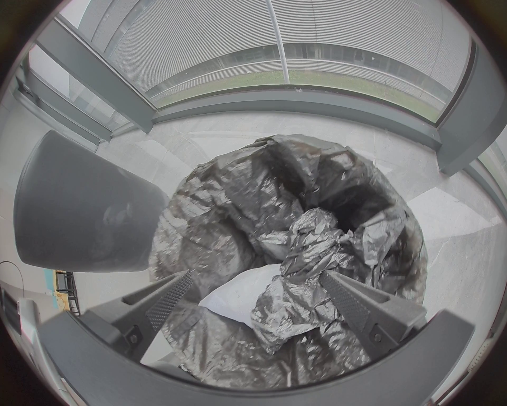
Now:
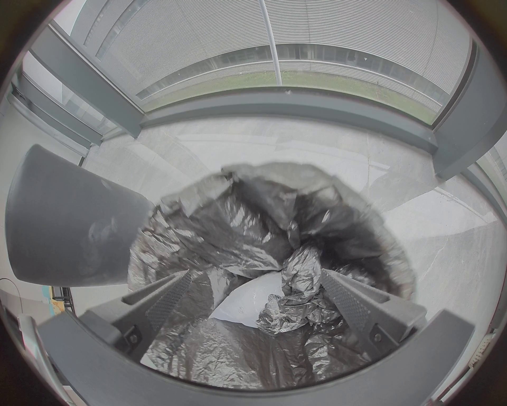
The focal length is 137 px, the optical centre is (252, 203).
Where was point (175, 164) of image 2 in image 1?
[188, 158]
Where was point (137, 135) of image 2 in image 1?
[149, 130]
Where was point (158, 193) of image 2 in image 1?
[170, 186]
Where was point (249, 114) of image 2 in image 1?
[261, 111]
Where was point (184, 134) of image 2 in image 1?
[197, 130]
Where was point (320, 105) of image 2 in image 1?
[329, 102]
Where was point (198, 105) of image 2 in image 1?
[210, 101]
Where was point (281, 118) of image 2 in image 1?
[292, 114]
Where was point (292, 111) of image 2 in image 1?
[302, 108]
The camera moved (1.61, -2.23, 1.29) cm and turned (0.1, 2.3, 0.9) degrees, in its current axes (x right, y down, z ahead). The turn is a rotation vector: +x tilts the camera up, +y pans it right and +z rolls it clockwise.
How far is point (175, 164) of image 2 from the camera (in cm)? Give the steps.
Match in image 1: (188, 158)
Lens distortion: too large to triangulate
Depth by eye ≈ 43.4 cm
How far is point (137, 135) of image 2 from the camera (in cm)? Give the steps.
Match in image 1: (149, 130)
Lens distortion: too large to triangulate
Depth by eye ≈ 63.1 cm
